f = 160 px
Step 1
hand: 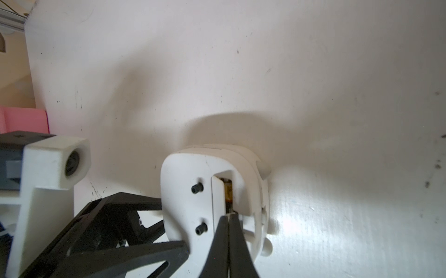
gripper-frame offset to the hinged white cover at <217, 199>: left by 5 mm, then up by 4 mm, then forward by 15 mm
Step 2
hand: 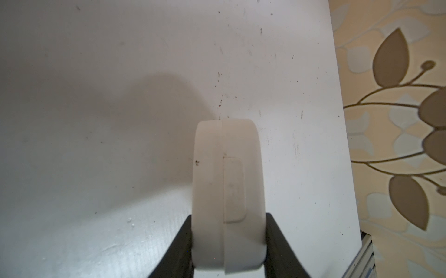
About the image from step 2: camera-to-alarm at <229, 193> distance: 80 mm
